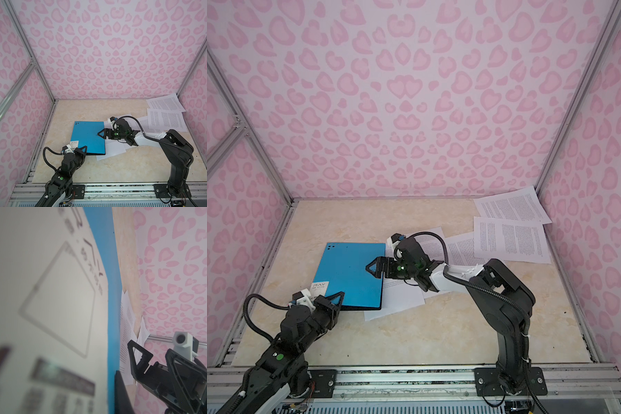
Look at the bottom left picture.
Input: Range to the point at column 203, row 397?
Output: 153 mm
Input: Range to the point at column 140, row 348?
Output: 260 mm
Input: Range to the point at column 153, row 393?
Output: 214 mm
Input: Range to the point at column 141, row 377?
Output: 247 mm
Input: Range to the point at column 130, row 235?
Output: 410 mm
